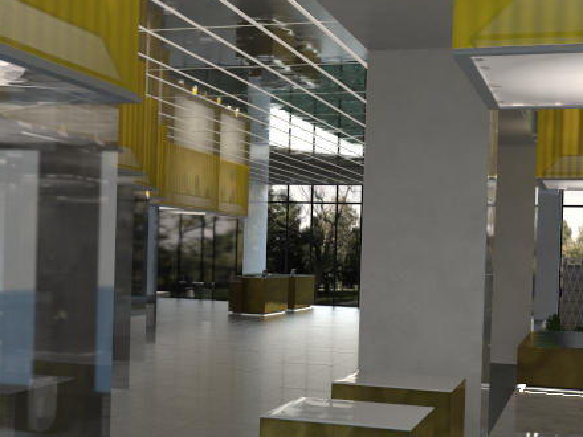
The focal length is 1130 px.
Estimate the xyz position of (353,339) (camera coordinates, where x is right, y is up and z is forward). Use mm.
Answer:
(1762, -3653, 34607)

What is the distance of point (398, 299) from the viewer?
15727 mm

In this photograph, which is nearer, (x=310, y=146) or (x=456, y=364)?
(x=456, y=364)

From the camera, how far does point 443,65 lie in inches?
618

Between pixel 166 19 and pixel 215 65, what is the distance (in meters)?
4.36

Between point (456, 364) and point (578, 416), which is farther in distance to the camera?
point (578, 416)

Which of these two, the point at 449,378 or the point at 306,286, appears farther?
the point at 306,286

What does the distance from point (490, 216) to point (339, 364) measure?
11151mm

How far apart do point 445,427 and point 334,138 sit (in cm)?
2152

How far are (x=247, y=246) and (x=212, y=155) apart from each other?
14.2 m

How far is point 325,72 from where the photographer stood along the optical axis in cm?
2160

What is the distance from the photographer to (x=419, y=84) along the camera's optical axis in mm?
15764

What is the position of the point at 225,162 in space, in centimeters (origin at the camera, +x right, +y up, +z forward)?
(-247, 208, 4216)

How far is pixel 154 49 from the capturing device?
19.0 metres

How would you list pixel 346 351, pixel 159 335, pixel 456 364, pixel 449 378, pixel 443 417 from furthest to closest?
pixel 159 335 > pixel 346 351 > pixel 456 364 > pixel 449 378 > pixel 443 417

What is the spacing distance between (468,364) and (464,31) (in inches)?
290

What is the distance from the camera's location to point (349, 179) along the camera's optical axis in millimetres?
51944

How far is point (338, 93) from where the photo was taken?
78.9ft

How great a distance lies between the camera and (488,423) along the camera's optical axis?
60.2 ft

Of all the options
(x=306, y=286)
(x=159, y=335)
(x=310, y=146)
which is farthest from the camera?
(x=306, y=286)

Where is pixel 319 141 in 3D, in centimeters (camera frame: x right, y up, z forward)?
(78, 229, 3435)

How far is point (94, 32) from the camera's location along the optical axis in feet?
29.6

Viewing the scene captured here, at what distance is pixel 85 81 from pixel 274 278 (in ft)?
126
